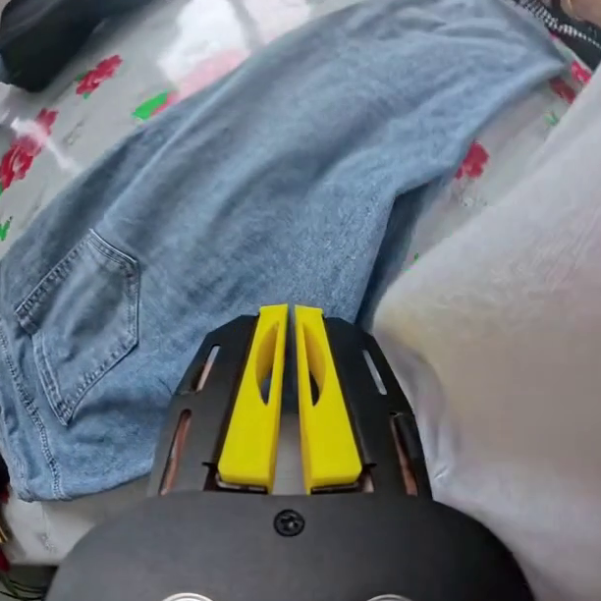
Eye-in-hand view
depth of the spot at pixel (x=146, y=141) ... 8in
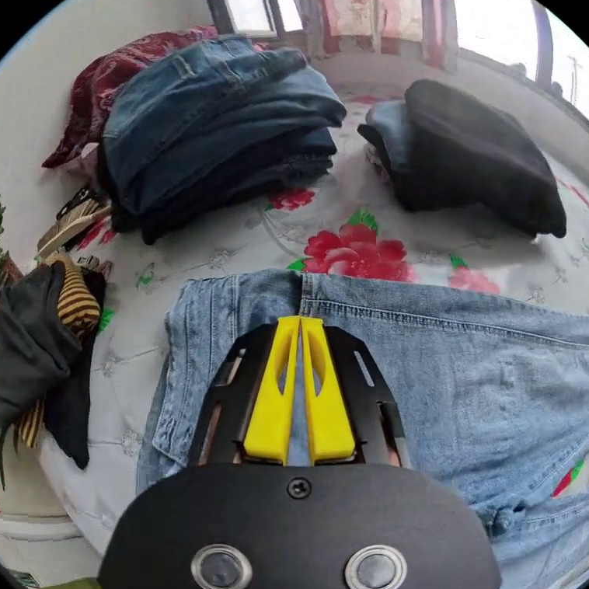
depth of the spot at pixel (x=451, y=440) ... 6in
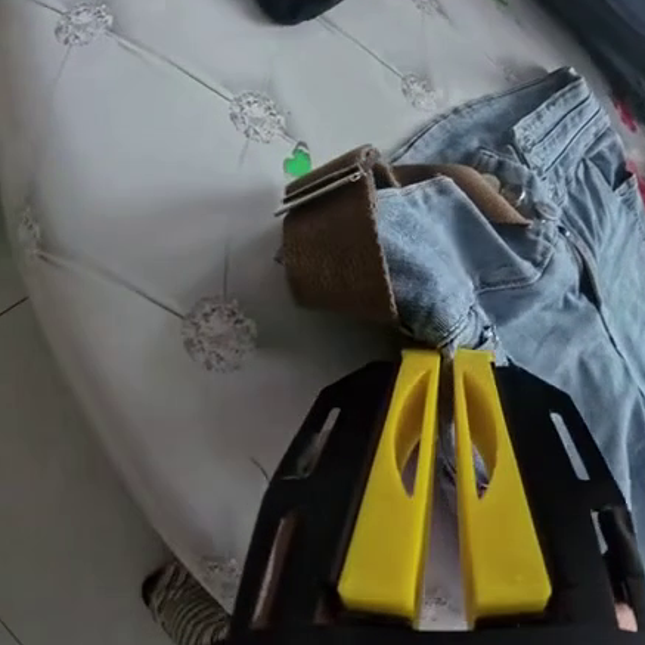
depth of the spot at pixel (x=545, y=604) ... 2in
